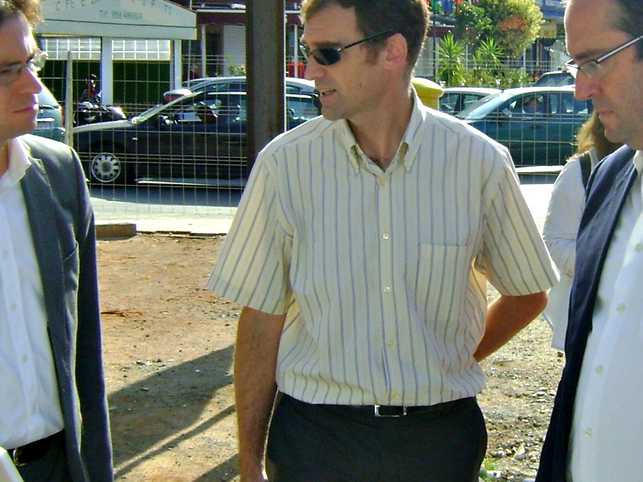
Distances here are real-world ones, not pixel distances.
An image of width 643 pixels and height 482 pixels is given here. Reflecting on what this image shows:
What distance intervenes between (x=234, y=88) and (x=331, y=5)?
1742 cm

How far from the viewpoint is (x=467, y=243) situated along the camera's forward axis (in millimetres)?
3090

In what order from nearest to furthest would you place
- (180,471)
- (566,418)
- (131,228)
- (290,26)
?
1. (566,418)
2. (180,471)
3. (131,228)
4. (290,26)

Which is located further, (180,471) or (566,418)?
(180,471)

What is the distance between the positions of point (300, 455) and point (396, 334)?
0.36 m

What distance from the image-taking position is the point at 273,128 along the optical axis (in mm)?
5167

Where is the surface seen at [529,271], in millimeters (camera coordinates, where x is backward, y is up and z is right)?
(-3175, -78, 529)

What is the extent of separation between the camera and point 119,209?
647 inches

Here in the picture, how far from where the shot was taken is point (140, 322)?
9638 millimetres

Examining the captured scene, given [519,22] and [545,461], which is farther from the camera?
[519,22]

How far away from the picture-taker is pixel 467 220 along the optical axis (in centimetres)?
310

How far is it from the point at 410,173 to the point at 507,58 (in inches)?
1924

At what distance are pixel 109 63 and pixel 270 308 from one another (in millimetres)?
19111

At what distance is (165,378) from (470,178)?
5086 millimetres

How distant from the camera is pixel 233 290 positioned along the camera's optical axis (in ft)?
10.2

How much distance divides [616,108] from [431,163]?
738 mm

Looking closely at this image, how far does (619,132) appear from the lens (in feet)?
8.04

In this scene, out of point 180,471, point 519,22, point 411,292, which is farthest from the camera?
point 519,22

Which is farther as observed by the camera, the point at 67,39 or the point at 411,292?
the point at 67,39

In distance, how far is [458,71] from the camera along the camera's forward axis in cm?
3067

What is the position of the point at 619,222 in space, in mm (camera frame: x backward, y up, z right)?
(-2529, 38, 609)

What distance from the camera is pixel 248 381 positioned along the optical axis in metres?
3.11

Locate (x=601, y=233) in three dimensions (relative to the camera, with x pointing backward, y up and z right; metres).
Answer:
(-2.55, 0.02, 0.58)
